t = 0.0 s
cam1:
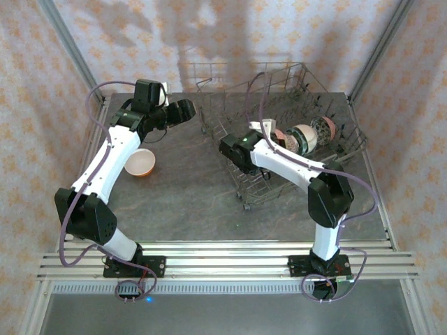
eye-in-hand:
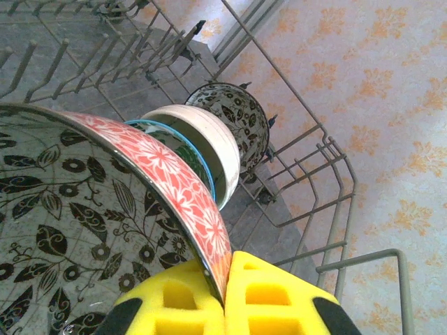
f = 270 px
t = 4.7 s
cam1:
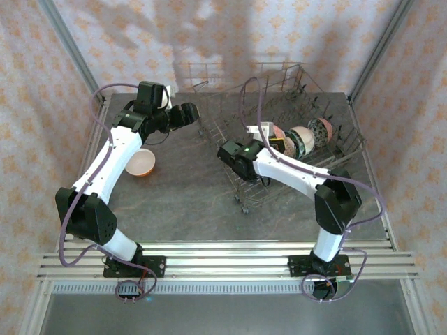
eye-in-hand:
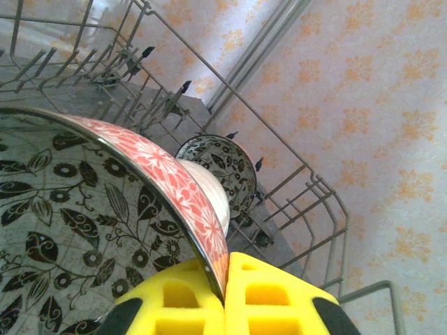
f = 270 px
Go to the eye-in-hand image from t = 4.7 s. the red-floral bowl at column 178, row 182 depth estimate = 75 mm
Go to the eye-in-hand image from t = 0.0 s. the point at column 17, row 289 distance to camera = 122 mm
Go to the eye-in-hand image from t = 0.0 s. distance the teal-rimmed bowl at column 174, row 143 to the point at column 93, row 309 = 126 mm
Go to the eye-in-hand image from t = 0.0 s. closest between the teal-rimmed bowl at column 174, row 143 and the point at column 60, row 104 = the teal-rimmed bowl at column 174, row 143
